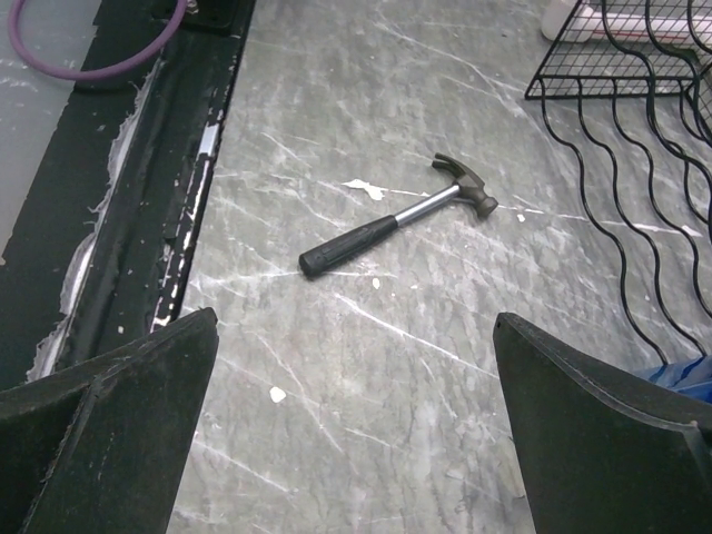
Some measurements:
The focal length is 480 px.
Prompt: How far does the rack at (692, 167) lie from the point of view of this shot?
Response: approx. 45.8 centimetres

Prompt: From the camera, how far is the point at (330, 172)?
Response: approx. 39.6 centimetres

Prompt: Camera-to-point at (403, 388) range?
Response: approx. 33.0 centimetres

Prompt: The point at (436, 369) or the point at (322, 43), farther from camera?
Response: the point at (322, 43)

